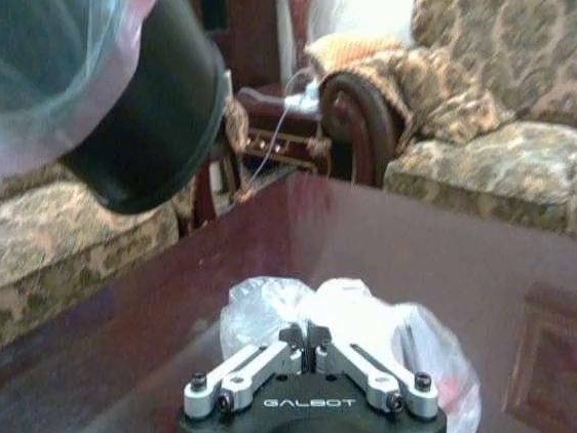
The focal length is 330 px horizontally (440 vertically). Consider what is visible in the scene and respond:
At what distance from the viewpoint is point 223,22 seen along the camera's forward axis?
2.415m

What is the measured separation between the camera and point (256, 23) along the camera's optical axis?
250.4cm

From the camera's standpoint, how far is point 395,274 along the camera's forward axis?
584 millimetres

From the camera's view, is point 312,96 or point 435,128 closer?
point 435,128

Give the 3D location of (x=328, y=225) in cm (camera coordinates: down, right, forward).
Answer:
(1.5, 8.8, 75.0)

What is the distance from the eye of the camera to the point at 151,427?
38.7cm

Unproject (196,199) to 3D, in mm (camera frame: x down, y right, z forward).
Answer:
(-47, -339, 1228)

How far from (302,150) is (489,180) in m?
0.877

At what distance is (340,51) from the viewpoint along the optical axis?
1803mm

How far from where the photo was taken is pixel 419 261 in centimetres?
61.2

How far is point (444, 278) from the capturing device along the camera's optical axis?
56.5 centimetres

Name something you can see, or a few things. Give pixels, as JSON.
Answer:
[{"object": "whitish plastic bag", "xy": [360, 319]}]

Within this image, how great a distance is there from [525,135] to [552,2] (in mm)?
444

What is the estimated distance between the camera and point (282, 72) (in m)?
2.761

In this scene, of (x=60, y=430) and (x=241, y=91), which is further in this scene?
(x=241, y=91)

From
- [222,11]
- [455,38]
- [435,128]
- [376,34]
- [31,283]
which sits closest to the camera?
[31,283]

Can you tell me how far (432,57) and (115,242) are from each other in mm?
1283

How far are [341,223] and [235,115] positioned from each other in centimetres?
69.6
